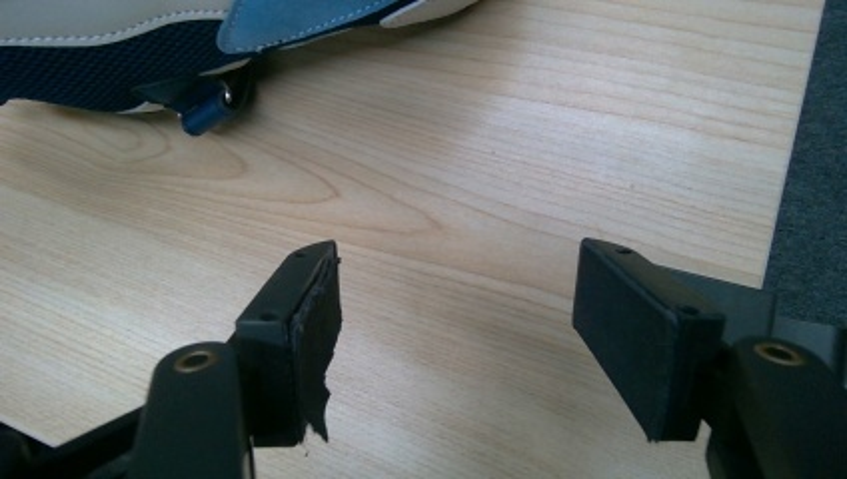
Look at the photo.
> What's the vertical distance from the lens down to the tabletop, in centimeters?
The camera is at 14.6 cm.
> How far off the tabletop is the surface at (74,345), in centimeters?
It's 0.0 cm up.
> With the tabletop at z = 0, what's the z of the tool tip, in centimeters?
The drop is 3.5 cm.
